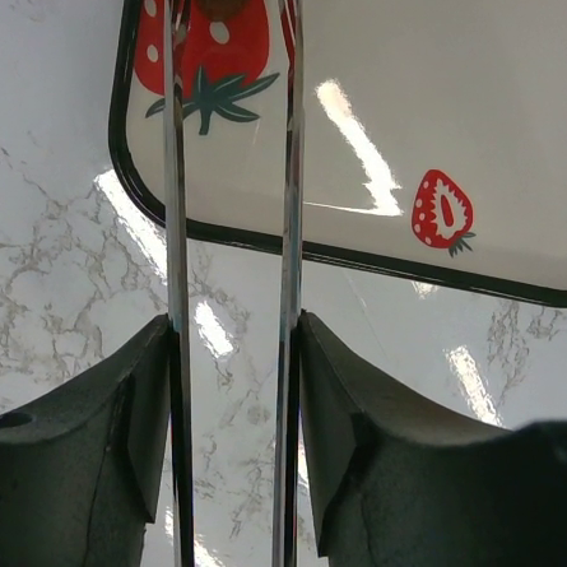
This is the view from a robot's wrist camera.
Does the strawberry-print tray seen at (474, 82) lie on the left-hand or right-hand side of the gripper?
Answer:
My answer: right.
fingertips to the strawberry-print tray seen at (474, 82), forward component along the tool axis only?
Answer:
0.121 metres ahead.
